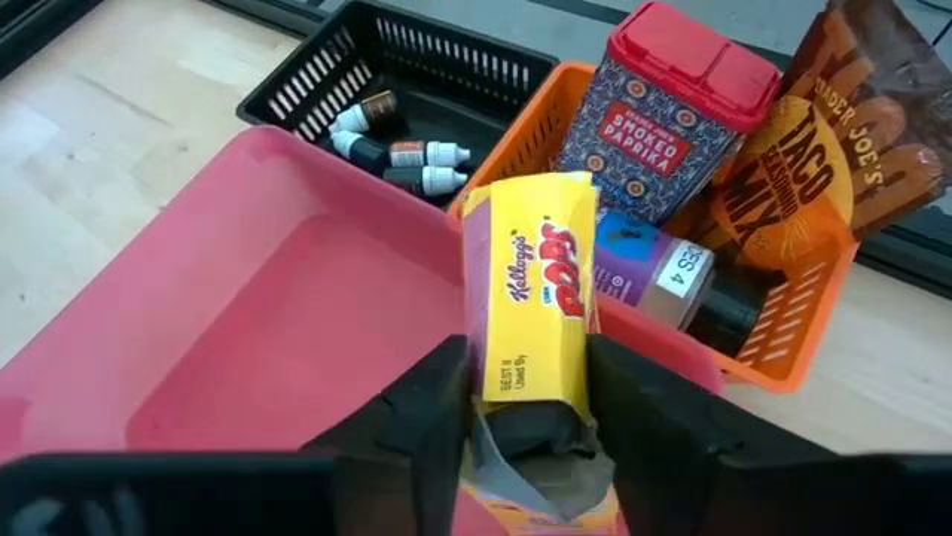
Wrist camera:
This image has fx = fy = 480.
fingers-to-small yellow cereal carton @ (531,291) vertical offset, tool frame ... 17 millimetres up
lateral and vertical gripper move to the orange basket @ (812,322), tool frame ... 109 millimetres right; 22 millimetres down
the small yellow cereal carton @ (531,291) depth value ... 98 millimetres
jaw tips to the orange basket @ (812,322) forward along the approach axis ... 58 millimetres
